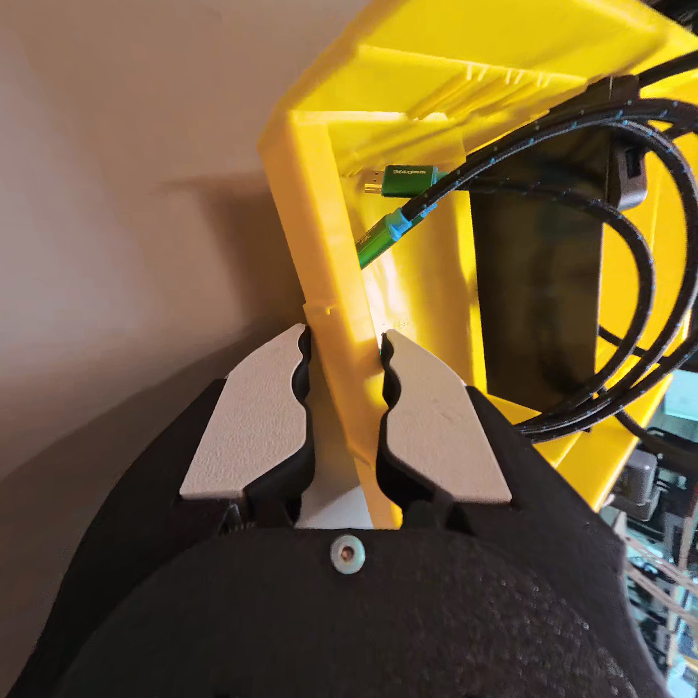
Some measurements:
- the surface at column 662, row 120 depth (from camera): 0.115 meters
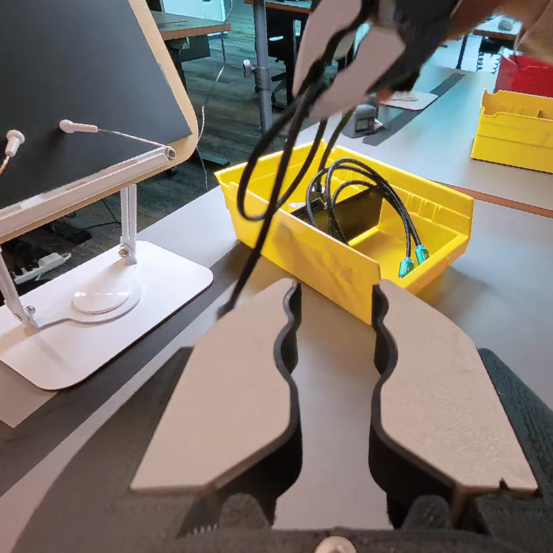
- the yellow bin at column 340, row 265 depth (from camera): 0.409 meters
